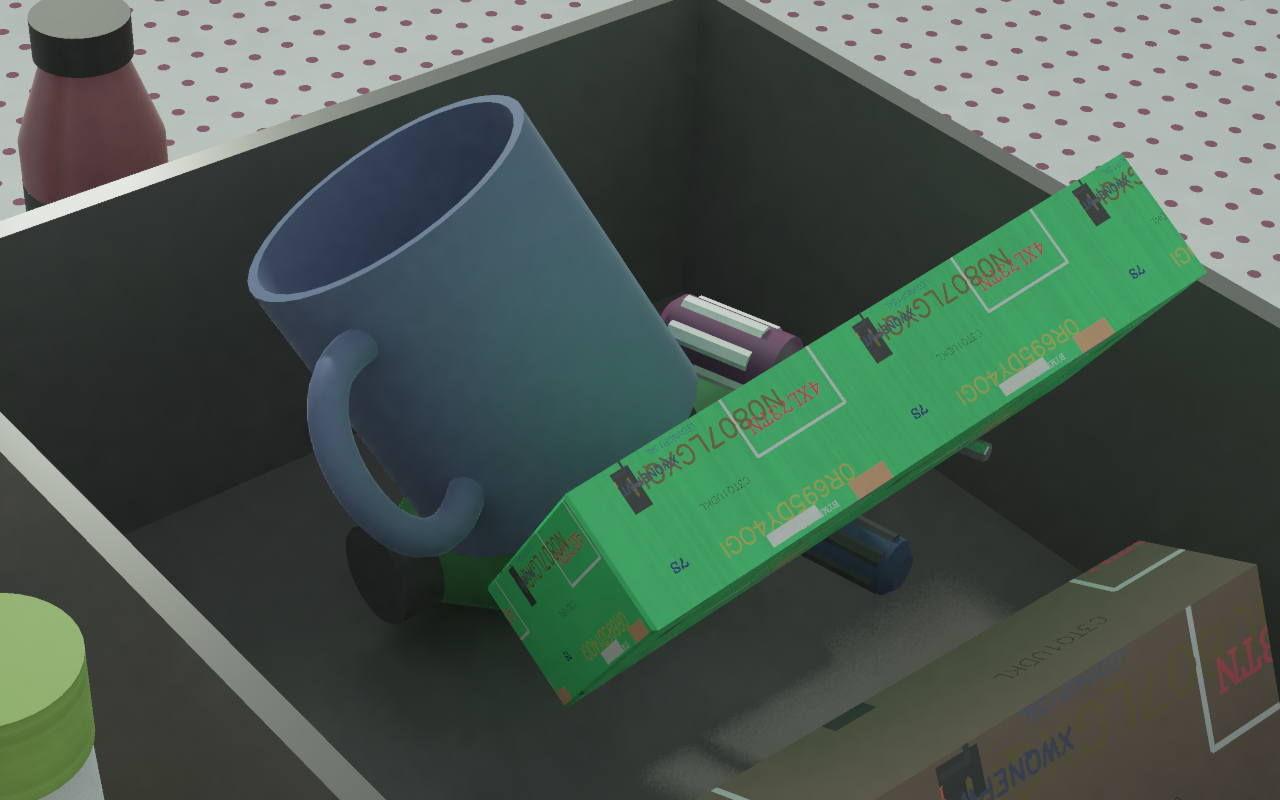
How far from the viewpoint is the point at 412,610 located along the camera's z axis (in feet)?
2.249

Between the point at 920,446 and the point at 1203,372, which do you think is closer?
the point at 920,446

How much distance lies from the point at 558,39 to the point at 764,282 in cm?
11.5

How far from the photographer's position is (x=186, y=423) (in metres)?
0.736

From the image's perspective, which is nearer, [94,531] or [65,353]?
[94,531]

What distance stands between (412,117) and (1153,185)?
1913 millimetres

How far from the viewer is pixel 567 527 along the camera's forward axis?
537 mm

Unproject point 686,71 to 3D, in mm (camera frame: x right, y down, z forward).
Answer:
(15, -108, 805)

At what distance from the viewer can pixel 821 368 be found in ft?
1.822

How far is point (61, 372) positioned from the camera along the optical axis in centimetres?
69.5

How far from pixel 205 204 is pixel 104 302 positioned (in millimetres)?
40

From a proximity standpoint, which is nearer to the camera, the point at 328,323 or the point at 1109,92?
the point at 328,323

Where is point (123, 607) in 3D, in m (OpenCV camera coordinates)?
(-0.117, 0.047, 0.557)

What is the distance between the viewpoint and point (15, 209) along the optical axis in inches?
95.21

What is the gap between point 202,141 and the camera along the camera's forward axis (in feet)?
8.322

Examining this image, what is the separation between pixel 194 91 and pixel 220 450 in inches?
76.00

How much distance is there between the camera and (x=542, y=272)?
1.991 ft
